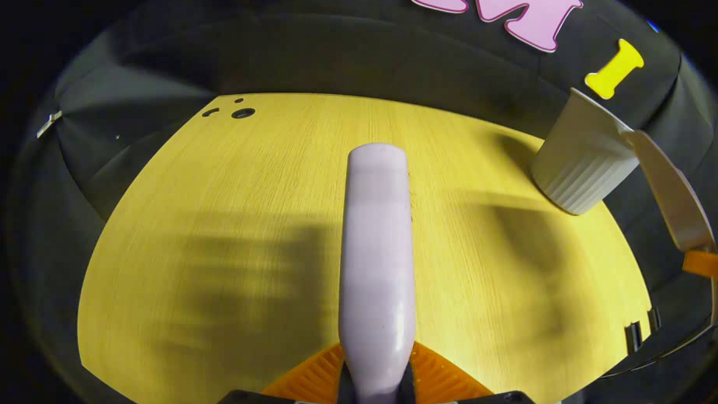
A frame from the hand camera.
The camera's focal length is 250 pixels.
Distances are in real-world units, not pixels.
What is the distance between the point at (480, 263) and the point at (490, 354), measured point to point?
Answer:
Approximately 13.6 centimeters
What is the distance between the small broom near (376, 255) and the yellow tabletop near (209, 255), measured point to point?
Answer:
Approximately 23.5 centimeters
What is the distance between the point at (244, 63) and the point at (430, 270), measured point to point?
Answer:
Approximately 63.8 centimeters
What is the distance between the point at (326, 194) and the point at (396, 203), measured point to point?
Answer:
Approximately 22.2 centimeters
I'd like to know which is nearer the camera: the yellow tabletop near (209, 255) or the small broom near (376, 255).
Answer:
The small broom
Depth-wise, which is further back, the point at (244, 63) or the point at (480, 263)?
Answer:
The point at (244, 63)
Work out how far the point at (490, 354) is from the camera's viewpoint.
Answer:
Approximately 19.7 centimeters
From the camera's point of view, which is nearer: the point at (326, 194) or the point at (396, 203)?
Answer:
The point at (396, 203)
